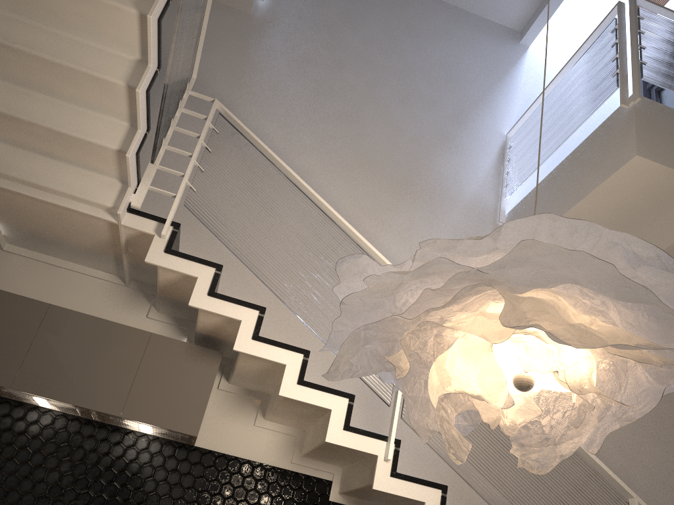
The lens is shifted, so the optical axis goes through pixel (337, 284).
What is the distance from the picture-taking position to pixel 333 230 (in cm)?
347

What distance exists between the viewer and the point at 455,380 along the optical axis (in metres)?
1.52

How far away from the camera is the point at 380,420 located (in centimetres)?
407

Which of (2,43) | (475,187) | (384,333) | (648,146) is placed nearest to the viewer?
(384,333)

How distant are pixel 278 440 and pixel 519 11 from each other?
496cm

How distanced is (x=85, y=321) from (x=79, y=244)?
0.52 metres

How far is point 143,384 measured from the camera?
3.39 meters

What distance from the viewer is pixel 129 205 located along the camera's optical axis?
3.20m

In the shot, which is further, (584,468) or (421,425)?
(584,468)

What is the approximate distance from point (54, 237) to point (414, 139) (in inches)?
121

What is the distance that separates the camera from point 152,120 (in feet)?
14.9

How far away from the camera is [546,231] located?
1.20 metres

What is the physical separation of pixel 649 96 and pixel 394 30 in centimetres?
276

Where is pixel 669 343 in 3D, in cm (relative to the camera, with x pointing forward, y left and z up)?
(130, -74, -13)

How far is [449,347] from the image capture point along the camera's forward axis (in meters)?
1.68

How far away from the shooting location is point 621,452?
4.49 meters

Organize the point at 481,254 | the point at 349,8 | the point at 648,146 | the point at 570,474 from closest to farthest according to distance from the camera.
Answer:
the point at 481,254, the point at 570,474, the point at 648,146, the point at 349,8

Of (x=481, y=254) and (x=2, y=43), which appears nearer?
(x=481, y=254)

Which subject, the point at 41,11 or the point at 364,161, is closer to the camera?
the point at 41,11

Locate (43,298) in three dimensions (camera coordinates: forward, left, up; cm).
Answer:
(379, 191, -9)

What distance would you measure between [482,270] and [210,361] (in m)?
2.57

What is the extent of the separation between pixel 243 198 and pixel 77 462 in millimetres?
1848

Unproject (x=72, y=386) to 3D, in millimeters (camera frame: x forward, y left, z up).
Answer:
(3285, 1493, -574)
